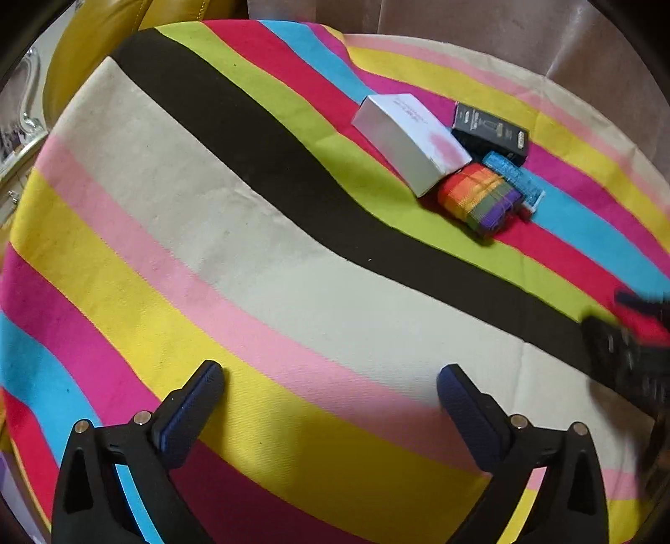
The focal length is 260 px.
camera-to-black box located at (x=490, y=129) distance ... 178 mm.
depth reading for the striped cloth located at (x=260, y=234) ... 144 mm.
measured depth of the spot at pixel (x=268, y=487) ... 82 mm.
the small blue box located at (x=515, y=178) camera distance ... 179 mm.
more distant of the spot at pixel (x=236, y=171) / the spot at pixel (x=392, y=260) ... The spot at pixel (x=392, y=260).
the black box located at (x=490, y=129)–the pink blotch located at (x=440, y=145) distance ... 79 mm.
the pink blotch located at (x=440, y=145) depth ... 167 mm.
